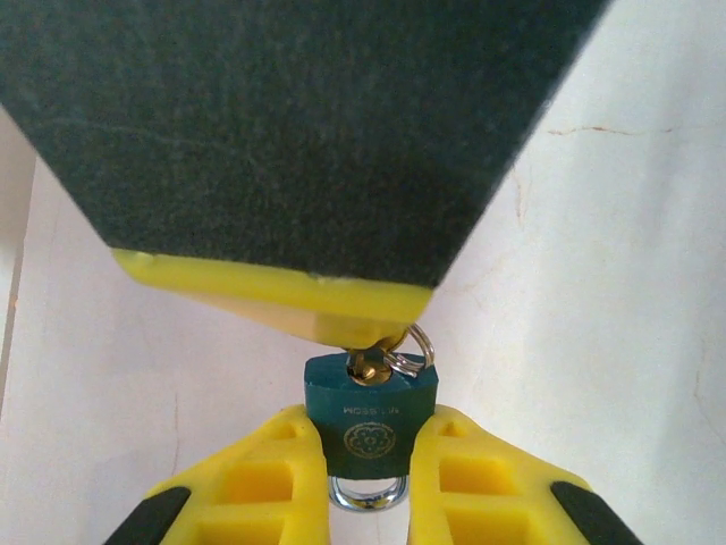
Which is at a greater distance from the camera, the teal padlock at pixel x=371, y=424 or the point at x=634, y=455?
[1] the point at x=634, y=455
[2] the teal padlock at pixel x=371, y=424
1
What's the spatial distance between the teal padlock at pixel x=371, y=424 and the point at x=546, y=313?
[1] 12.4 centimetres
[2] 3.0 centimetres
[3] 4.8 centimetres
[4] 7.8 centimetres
1
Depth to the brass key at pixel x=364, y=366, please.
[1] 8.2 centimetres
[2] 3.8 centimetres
1
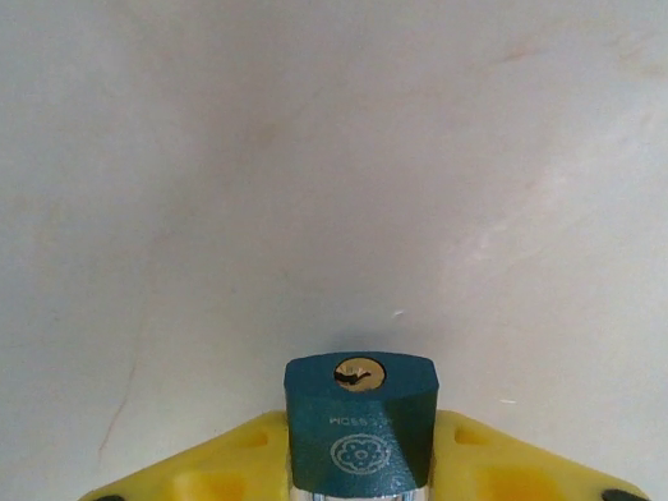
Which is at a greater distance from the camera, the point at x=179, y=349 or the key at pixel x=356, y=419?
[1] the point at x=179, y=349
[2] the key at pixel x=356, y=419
1
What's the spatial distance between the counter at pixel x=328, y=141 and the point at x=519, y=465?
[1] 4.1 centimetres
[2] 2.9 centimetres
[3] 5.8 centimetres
3
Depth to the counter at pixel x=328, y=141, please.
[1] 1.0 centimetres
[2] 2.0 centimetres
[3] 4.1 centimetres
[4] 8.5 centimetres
4
